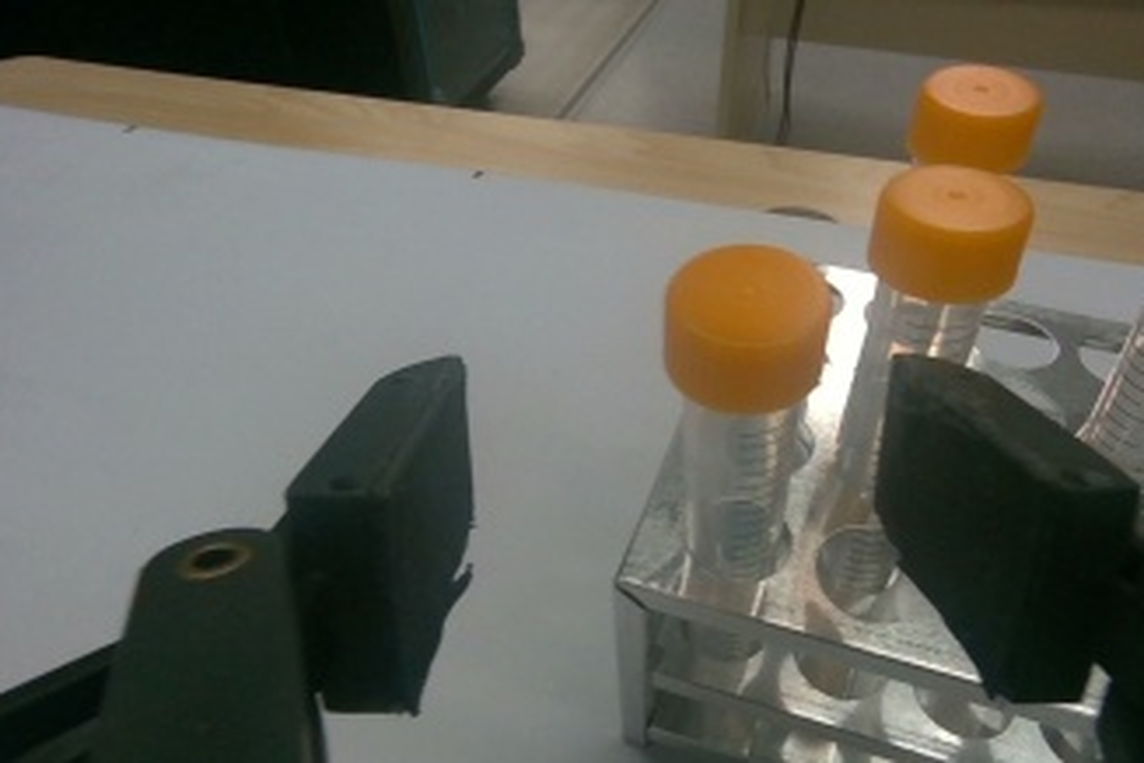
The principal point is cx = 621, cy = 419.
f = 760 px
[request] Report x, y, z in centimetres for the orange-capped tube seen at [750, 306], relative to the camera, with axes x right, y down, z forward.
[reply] (1.5, -1.4, 9.2)
